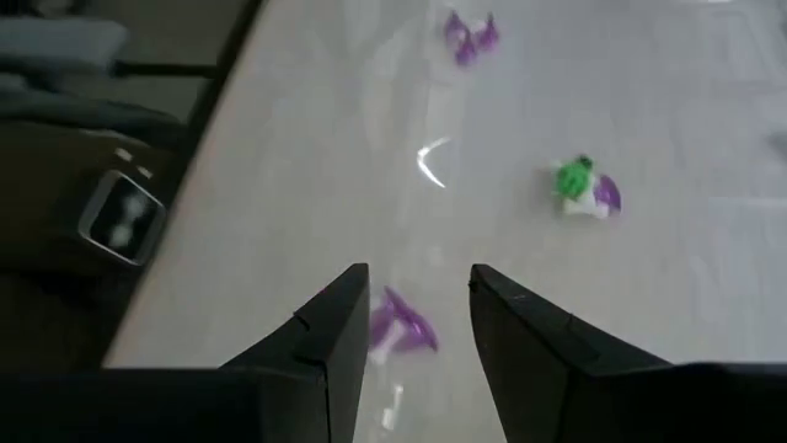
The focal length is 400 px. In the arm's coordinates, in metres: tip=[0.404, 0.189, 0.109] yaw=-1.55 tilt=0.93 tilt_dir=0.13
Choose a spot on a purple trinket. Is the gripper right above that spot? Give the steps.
Purple trinket: at (400, 327)
Going straight down, the gripper lands at: (442, 370)
Gap right in the picture ~ -0.021 m
Gap up in the picture ~ 0.020 m
Picture right, in the arm's axes = (cos(yaw), sin(yaw)) = (cos(-1.55), sin(-1.55)) = (0.021, -1.000)
Picture up, in the arm's axes = (-sin(yaw), cos(yaw)) = (1.000, 0.021)
Move = gap right * picture right + gap up * picture up = -0.021 * (0.021, -1.000) + 0.020 * (1.000, 0.021) = (0.020, 0.021) m
Goal = tip + move = (0.404, 0.189) + (0.020, 0.021) = (0.424, 0.210) m
Distance to move = sqrt(0.020**2 + 0.021**2) = 0.029 m
Lined up (within 0.02 m)? 0.029 >= 0.02, so no
